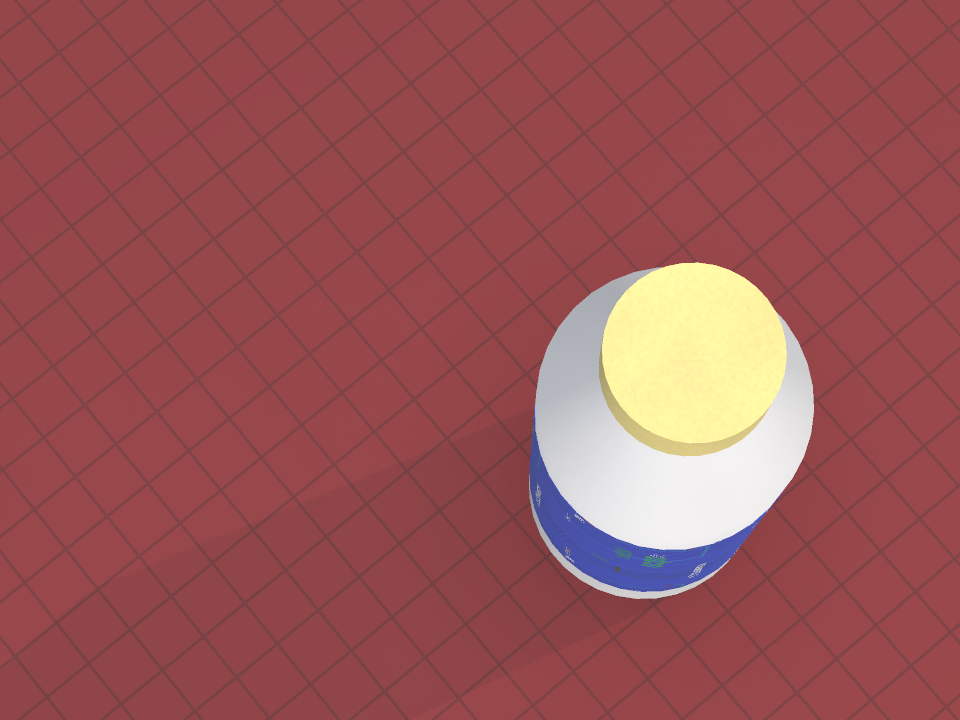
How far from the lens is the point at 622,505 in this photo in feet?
1.421

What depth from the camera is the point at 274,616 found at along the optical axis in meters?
0.537

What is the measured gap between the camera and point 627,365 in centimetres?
40.0

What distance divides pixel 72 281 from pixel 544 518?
0.124m

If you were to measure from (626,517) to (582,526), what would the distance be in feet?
0.096

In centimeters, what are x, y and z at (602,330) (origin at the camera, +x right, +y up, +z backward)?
(2.1, 0.5, -42.5)

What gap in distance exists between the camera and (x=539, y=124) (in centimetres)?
55.9

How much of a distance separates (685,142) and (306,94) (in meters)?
0.087

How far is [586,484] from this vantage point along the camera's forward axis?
43.5 cm

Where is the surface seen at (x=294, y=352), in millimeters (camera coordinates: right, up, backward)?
(-41, 2, -548)

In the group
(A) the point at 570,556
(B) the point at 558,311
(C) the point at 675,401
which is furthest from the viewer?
(B) the point at 558,311

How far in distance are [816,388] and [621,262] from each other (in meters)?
0.052

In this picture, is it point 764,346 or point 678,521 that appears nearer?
point 764,346

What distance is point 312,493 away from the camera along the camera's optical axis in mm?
542

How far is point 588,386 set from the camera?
1.389ft

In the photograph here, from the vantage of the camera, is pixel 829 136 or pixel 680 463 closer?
pixel 680 463

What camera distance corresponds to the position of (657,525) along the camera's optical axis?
435 mm
